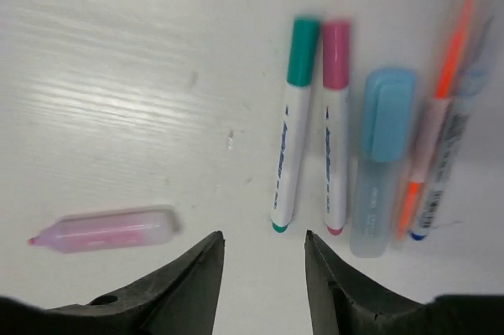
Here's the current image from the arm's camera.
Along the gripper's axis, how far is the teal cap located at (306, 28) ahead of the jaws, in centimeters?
7.6 centimeters
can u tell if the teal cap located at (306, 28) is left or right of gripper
right
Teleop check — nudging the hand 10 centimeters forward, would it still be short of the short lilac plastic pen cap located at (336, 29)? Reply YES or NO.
NO
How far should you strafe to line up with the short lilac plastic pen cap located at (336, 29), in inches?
1.3 inches right
